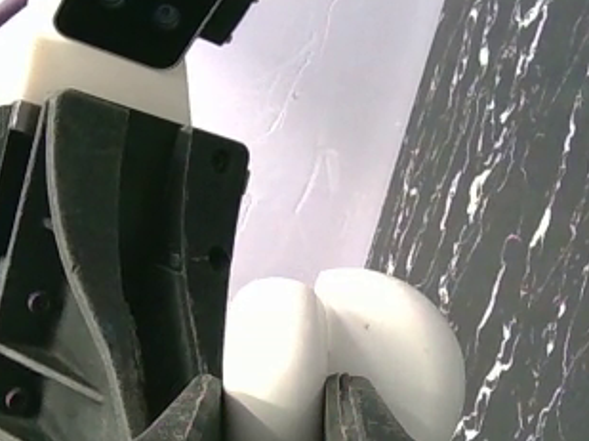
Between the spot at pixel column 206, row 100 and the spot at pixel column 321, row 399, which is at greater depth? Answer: the spot at pixel column 206, row 100
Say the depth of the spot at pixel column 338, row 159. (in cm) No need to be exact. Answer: 86cm
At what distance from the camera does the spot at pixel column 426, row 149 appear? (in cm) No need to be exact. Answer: 74cm
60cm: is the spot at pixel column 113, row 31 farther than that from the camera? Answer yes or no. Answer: no
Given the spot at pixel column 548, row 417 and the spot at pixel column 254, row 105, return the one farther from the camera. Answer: the spot at pixel column 254, row 105
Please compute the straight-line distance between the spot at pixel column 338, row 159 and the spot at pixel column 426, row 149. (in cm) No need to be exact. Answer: 14cm
